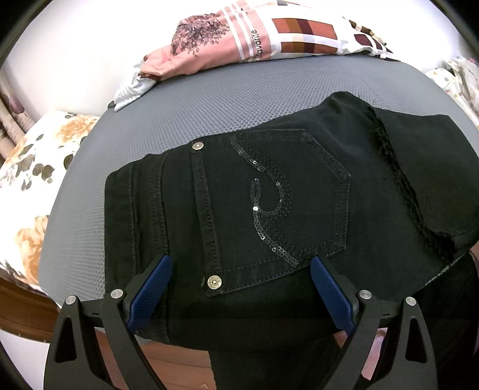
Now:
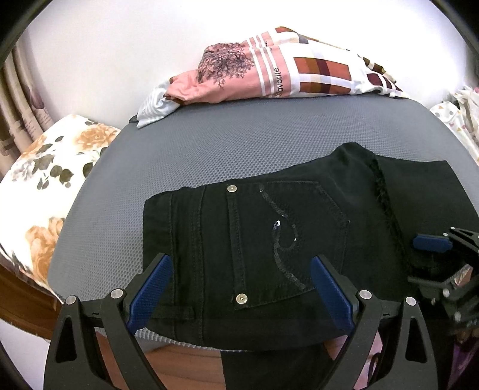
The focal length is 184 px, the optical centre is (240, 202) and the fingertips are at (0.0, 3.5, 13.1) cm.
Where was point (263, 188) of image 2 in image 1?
[236, 139]
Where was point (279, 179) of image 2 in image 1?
[255, 128]
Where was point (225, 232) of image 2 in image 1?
[190, 196]
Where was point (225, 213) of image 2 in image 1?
[189, 173]
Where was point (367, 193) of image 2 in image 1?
[367, 144]
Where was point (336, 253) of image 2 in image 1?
[337, 216]
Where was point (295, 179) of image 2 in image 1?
[275, 128]
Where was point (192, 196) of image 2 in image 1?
[154, 161]
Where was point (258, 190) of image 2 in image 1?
[229, 142]
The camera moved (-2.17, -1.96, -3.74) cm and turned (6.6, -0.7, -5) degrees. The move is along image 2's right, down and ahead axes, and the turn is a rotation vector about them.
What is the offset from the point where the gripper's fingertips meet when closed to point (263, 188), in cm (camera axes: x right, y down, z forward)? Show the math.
Match in image 1: (236, 139)
Lens distortion: small
With the camera's turn undone = (236, 139) rotated by (-6.6, 0.7, 5) degrees = (243, 162)
Parallax in y = 162 − 188 = -26 px
Pixels from centre = 162 − 202 = -40 px
Depth = (focal length × move down − pixels from centre × move ahead) / parallax = (184 × (-1.96) − (-40) × (-3.74)) / (-26) = (-360.64 − 149.6) / (-26) = -510.24 / (-26) = 19.6 cm
Right of the camera = (x − centre x) × depth / focal length = (263 − 240) × 19.6 / 184 = 2.5 cm
Down from the camera = (y − centre y) × depth / focal length = (188 − 202) × 19.6 / 184 = -1.5 cm
Offset = (right, down, depth) − fingertips = (2.5, -1.5, 19.6) − (0.0, 3.5, 13.1) = (2.5, -5.0, 6.5) cm
If I closed now, would that point be between the fingertips? no
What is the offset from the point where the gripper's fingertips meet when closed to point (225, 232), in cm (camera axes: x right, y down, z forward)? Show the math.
Match in image 1: (190, 196)
Lens distortion: small
With the camera's turn undone = (190, 196) rotated by (-6.6, 0.7, 5) degrees = (192, 213)
Parallax in x = 192 − 225 = -33 px
Pixels from centre = 192 − 240 = -48 px
Depth = (focal length × move right − pixels from centre × move ahead) / parallax = (184 × (-2.17) − (-48) × (-3.74)) / (-33) = (-399.28 − 179.52) / (-33) = -578.8 / (-33) = 17.5 cm
Right of the camera = (x − centre x) × depth / focal length = (225 − 240) × 17.5 / 184 = -1.4 cm
Down from the camera = (y − centre y) × depth / focal length = (232 − 202) × 17.5 / 184 = 2.9 cm
Offset = (right, down, depth) − fingertips = (-1.4, 2.9, 17.5) − (0.0, 3.5, 13.1) = (-1.4, -0.6, 4.4) cm
If I closed now, would that point be between the fingertips? no
